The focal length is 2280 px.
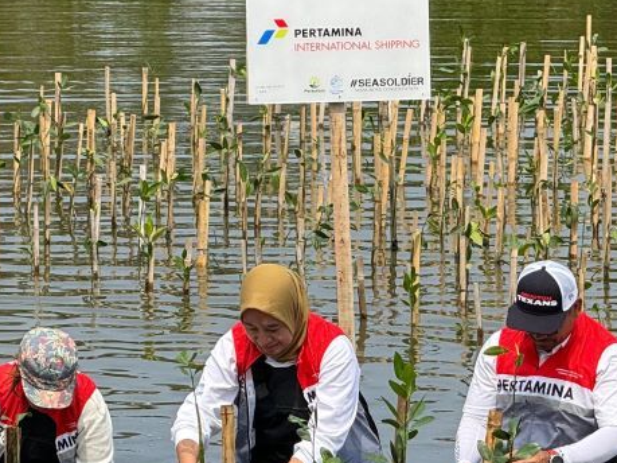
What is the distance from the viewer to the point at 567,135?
1598 centimetres

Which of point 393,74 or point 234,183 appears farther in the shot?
point 234,183

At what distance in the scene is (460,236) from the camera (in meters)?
13.2

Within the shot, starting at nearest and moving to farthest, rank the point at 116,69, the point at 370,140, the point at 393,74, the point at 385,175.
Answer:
the point at 393,74
the point at 385,175
the point at 370,140
the point at 116,69

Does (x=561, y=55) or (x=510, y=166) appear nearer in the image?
(x=510, y=166)

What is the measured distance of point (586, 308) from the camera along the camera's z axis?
1328cm

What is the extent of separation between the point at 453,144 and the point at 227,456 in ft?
28.2

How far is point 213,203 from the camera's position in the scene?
15.7 metres

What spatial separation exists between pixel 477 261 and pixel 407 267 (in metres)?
0.45

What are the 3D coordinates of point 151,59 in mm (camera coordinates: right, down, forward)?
(-1577, -1719, 22880)

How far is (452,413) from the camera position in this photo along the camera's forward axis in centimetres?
1137

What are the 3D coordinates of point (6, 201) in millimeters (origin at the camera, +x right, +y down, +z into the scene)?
(-2089, -209, 15764)

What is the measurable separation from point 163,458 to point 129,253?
3.90 meters

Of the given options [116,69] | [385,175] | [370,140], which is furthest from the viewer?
[116,69]

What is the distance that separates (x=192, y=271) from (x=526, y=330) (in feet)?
17.3

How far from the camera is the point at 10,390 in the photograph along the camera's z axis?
355 inches

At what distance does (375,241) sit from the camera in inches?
538

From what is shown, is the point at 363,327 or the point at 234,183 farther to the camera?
the point at 234,183

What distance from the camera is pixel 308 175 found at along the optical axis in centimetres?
1507

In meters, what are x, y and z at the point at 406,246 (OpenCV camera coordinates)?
(0.62, 0.10, 14.36)

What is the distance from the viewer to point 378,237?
538 inches

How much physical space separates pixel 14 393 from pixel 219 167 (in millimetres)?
7641

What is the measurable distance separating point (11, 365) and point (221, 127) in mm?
5871
